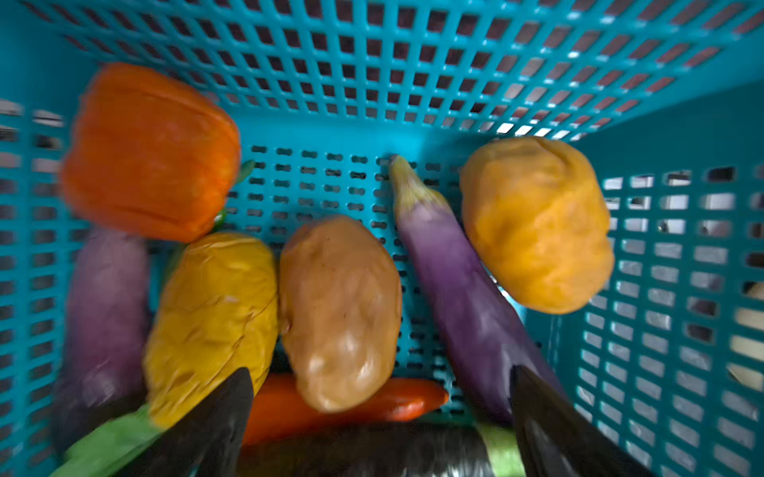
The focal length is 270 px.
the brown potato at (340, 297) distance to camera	4.6 inches
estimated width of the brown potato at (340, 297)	2.3 inches
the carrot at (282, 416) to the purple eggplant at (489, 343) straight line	4.3 inches
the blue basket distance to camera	4.9 inches
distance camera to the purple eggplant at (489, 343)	5.0 inches
